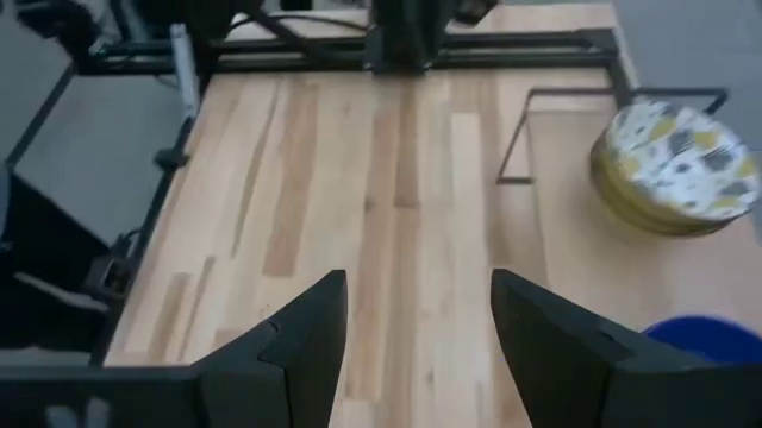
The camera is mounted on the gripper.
lateral correction for the blue bowl seen at column 712, row 338: right
forward fingertip travel left to the blue bowl seen at column 712, row 338: 5 inches
in-hand camera vertical offset from the tool axis to the blue bowl seen at column 712, row 338: down 5 inches
